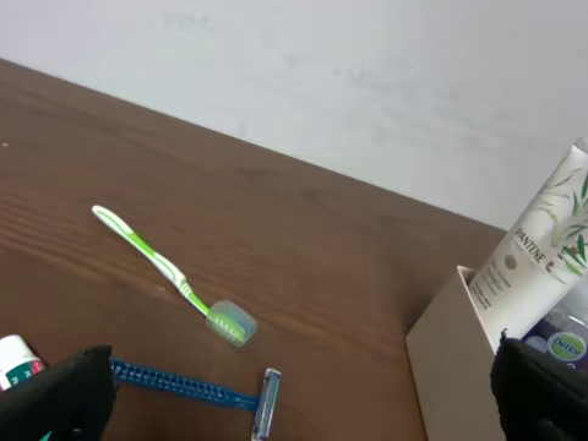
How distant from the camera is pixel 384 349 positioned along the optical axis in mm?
341

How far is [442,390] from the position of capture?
277mm

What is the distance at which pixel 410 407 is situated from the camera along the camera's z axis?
0.987 feet

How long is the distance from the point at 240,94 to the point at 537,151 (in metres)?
0.441

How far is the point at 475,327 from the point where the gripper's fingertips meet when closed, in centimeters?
20.9

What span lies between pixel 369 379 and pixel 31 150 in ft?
1.294

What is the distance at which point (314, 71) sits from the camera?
0.543 meters

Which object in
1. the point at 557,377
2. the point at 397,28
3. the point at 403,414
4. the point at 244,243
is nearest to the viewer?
the point at 557,377

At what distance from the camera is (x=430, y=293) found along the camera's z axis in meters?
0.434

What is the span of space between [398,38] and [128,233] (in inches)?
16.18

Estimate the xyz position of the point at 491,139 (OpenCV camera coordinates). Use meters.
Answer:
(0.288, -0.119, 0.575)

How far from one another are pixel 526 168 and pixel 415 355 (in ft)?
1.350

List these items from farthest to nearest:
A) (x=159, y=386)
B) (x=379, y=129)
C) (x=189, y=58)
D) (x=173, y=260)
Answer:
1. (x=379, y=129)
2. (x=189, y=58)
3. (x=173, y=260)
4. (x=159, y=386)

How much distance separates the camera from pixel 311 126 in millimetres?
584

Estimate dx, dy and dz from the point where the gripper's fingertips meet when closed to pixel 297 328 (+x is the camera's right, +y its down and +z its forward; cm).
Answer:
(0.3, 5.5, 23.3)

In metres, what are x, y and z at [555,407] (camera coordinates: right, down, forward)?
(0.048, 0.035, 0.072)

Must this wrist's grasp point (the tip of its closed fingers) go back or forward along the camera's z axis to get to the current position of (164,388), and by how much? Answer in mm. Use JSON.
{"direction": "forward", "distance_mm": 152}

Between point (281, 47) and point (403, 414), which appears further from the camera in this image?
point (281, 47)

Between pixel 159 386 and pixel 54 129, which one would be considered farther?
pixel 54 129

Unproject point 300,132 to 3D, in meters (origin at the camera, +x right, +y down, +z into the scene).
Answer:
(0.010, -0.130, 0.590)

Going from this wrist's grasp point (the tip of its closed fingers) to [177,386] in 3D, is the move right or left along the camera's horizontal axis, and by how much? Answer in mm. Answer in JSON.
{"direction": "left", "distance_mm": 74}

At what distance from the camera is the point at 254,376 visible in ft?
0.913

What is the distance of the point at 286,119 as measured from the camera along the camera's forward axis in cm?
58.1

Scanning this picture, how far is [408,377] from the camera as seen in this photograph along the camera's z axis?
12.76 inches

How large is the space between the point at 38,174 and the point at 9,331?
0.187 meters

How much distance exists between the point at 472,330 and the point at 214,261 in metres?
0.217

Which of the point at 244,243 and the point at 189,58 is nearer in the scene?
the point at 244,243
